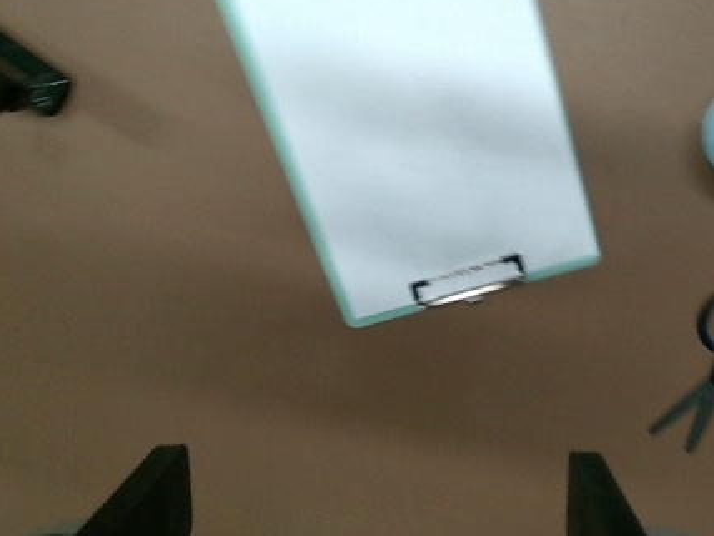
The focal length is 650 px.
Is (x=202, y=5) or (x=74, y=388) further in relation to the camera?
(x=74, y=388)

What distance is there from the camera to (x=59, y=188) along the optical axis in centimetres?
56.4

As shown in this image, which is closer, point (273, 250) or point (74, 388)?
point (273, 250)

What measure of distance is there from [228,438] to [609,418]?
35.3 centimetres

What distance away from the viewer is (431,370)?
57.2 centimetres

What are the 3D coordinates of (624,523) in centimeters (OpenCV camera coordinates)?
(4.9, 4.6, 11.4)

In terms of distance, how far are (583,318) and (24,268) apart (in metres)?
0.49

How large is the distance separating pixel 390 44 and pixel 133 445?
0.45m

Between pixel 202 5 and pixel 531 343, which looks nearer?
pixel 202 5

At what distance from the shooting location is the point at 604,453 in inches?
22.65

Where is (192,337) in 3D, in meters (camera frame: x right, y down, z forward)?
(-0.145, 0.061, 0.597)

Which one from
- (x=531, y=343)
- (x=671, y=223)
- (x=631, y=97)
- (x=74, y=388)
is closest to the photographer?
(x=631, y=97)

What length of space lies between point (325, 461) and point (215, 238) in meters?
0.24

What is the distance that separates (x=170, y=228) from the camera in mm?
562

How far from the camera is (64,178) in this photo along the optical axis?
0.56 m

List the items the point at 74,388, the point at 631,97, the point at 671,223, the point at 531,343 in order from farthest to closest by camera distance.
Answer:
the point at 74,388
the point at 531,343
the point at 671,223
the point at 631,97

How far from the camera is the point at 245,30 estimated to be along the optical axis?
0.49 m

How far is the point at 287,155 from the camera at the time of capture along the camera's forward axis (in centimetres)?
52.1

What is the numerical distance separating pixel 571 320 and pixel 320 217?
22.8cm

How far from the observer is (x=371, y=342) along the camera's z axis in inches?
22.47

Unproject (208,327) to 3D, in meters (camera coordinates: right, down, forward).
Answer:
(-0.129, 0.051, 0.590)

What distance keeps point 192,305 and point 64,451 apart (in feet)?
0.71

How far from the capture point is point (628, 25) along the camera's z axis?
1.455ft
